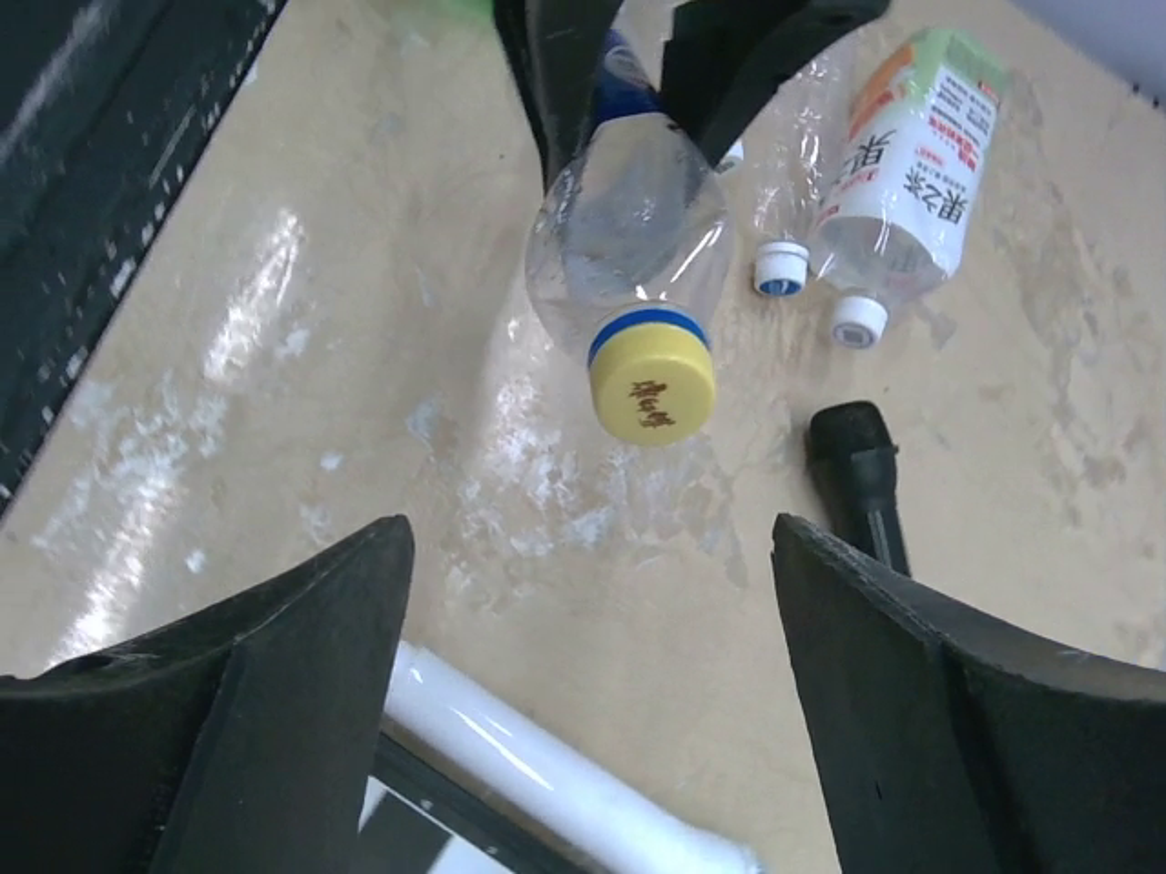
where is the bottle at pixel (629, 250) relative to the camera? answer as x, y, z in m, using x right, y down, z forward.
(0.008, -0.052, 0.188)

